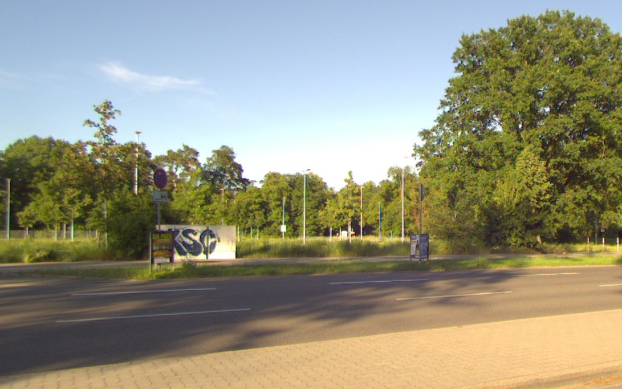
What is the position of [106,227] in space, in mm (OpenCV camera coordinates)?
(-8247, 1317, 24520)

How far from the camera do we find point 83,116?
24.6 meters

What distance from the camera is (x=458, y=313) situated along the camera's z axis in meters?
8.58

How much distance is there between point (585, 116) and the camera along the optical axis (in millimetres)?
43036

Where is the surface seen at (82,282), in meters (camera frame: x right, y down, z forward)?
(-5.37, 2.03, 14.32)

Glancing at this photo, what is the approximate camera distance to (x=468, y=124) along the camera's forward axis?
53852mm

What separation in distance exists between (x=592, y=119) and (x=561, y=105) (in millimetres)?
8417

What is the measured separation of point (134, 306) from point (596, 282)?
10.4m

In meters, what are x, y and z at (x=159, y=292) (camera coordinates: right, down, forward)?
(-3.01, 1.92, 11.93)

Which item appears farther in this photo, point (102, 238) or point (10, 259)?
point (102, 238)

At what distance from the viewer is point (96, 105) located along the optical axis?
24884 millimetres

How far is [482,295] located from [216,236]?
15.8 m

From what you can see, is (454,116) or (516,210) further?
(454,116)

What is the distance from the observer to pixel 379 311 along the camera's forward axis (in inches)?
360

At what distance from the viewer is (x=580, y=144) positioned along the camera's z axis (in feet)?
149

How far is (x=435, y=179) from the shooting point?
46.0m

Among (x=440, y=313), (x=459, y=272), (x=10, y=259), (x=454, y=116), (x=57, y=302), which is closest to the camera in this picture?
(x=440, y=313)

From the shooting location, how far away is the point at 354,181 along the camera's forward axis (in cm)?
5111

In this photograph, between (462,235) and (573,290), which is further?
(462,235)

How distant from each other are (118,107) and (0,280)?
37.7ft

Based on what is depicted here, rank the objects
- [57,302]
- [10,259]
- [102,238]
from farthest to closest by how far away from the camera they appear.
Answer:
[102,238] → [10,259] → [57,302]

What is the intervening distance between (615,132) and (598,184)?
45.4ft

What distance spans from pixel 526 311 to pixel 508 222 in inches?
984
